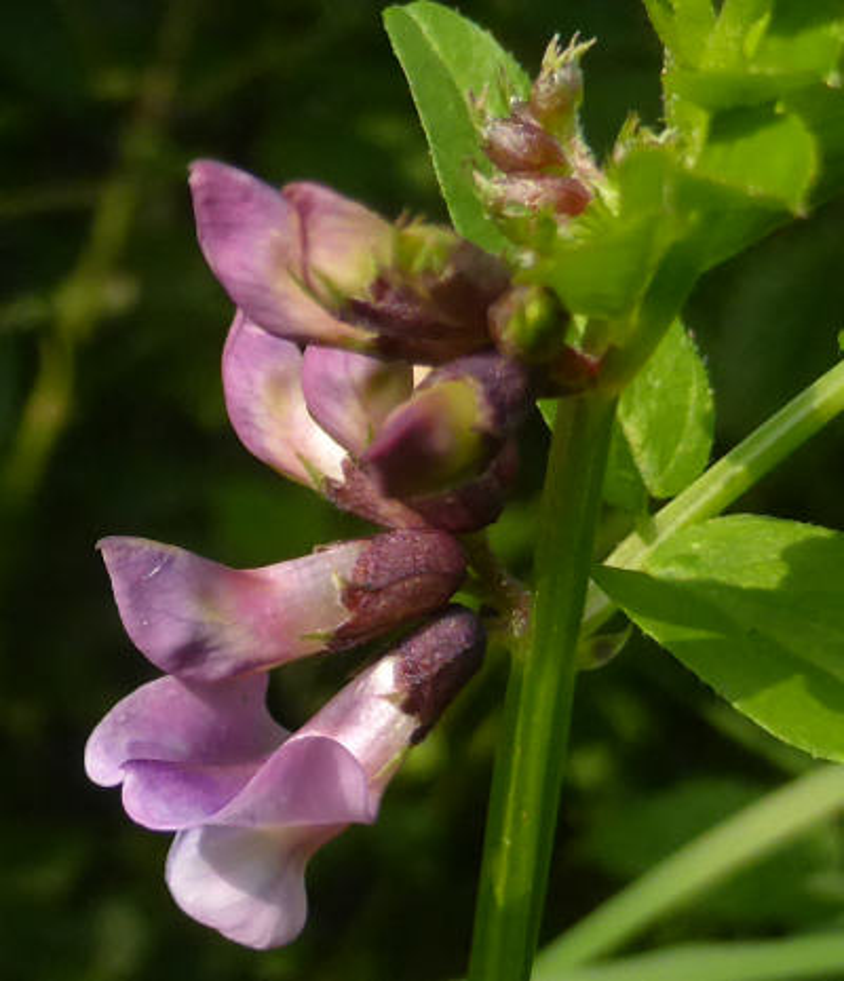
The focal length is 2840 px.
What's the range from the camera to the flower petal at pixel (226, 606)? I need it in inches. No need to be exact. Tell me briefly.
Relative to the camera, the flower petal at pixel (226, 606) sits at a depth of 4in.
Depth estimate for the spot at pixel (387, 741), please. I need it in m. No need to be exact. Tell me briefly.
Looking through the camera, the spot at pixel (387, 741) is about 0.11m away.
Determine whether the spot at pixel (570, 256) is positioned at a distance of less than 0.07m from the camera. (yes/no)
no
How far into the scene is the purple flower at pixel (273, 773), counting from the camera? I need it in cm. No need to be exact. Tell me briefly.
The z-distance from the camera to the purple flower at pixel (273, 773) is 10cm.
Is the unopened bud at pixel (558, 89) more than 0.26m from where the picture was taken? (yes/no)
no
